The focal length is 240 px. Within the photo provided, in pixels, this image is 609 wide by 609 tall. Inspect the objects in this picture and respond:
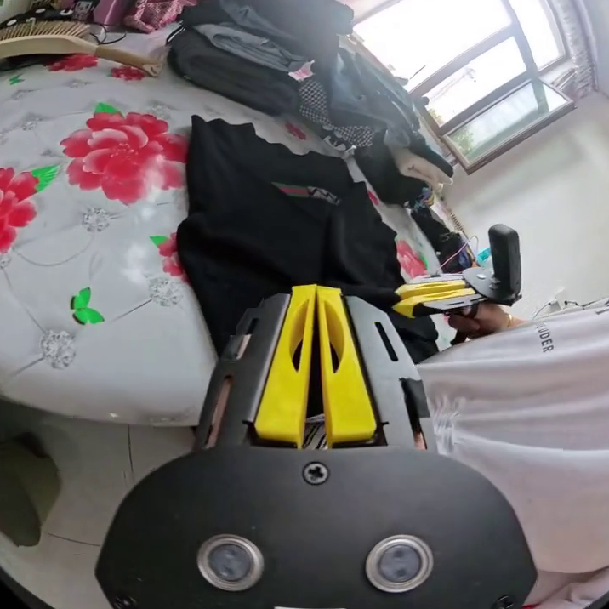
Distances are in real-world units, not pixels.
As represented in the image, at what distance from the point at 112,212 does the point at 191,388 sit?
0.741 ft

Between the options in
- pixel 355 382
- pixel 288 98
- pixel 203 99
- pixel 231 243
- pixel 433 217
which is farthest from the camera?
pixel 433 217

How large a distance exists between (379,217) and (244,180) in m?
0.407

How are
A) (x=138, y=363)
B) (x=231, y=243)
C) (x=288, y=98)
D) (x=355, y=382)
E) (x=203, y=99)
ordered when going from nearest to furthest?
(x=355, y=382) → (x=138, y=363) → (x=231, y=243) → (x=203, y=99) → (x=288, y=98)

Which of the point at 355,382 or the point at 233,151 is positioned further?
the point at 233,151

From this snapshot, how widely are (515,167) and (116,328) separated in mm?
3073

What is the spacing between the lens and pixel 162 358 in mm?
210

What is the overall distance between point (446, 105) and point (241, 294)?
2.968 metres

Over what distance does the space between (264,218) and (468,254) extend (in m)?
1.054

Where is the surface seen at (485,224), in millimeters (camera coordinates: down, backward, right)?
(-841, -2017, 1940)

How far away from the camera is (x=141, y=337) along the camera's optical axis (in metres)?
0.203

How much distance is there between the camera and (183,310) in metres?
0.241

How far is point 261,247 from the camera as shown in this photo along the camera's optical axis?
330 millimetres

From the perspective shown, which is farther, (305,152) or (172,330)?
(305,152)

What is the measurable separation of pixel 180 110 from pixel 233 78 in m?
0.224

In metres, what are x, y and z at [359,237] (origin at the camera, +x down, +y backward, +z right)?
(-0.155, -0.531, 0.127)

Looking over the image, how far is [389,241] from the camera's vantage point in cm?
60.4

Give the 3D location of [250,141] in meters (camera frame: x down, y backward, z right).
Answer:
(-0.345, -0.432, -0.121)

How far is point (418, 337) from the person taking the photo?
519 mm

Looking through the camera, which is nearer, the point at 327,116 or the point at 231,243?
the point at 231,243

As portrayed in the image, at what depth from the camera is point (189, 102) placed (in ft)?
1.211

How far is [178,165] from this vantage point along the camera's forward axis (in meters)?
0.304

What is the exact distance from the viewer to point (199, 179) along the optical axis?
29.9 cm
